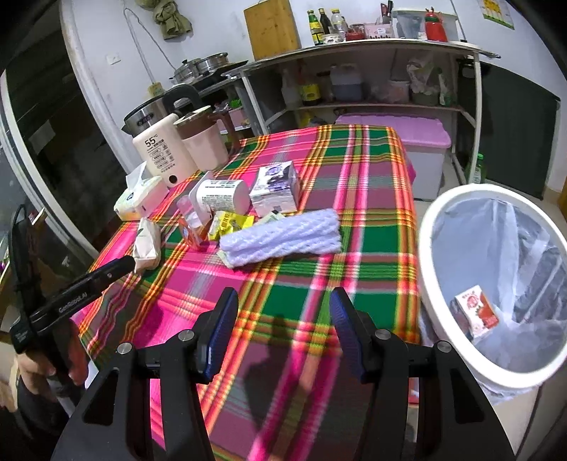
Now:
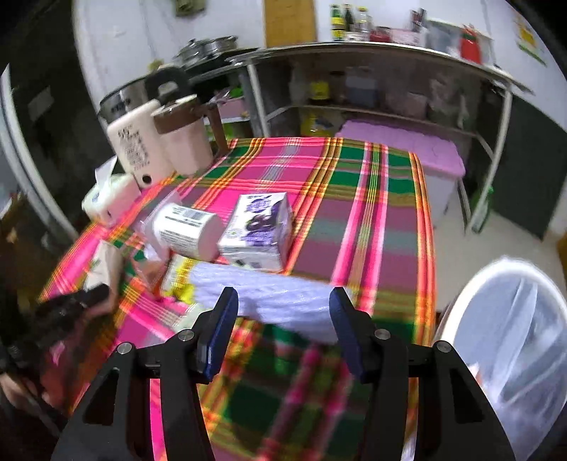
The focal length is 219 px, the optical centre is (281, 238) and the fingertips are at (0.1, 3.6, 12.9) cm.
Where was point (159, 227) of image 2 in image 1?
[201, 194]
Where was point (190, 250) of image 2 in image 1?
[227, 205]
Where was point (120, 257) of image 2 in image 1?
[160, 234]
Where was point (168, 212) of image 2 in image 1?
[206, 184]
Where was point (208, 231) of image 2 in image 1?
[240, 191]
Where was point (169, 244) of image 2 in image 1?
[209, 205]
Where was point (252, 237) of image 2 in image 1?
[273, 186]
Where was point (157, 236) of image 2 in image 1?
[199, 202]
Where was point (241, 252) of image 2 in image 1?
[266, 199]
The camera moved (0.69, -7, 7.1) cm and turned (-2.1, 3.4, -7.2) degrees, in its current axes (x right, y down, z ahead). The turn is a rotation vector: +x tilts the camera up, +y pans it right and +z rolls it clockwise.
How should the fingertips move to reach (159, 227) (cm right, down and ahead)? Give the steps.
In image 1: (201, 194)
Lens distortion: too large to triangulate
Depth by eye ~ 18.8 cm
Right of the camera ~ -11.9 cm
Down from the camera ~ -1.1 cm
From the fingertips = (right, down, depth) - fingertips = (-11.9, -1.1, 18.8) - (0.1, 3.6, 12.9) = (-12.0, -4.7, 5.9) cm
Would closing now pinch that exact spot? no
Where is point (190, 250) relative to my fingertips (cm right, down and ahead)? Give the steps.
In image 1: (227, 205)
Lens distortion: small
Corrected for the turn = (227, 205) rotated by (2.1, -3.4, 7.2) degrees = (218, 189)
Shift in y = 189 - 250 = -61 px
Pixels from centre = 189 - 238 = -49 px
Depth = (focal length * move down - pixels from centre * move ahead) / shift = (219 * (-7) - (-49) * 7.1) / (-61) = (-1533 - (-347.9)) / (-61) = -1185.1 / (-61) = 19.4 cm
Right of the camera ~ -8.6 cm
Down from the camera ~ 1.1 cm
From the fingertips = (right, down, depth) - fingertips = (-8.6, 1.1, 19.4) - (0.1, 3.6, 12.9) = (-8.7, -2.5, 6.5) cm
Would closing now pinch that exact spot? no
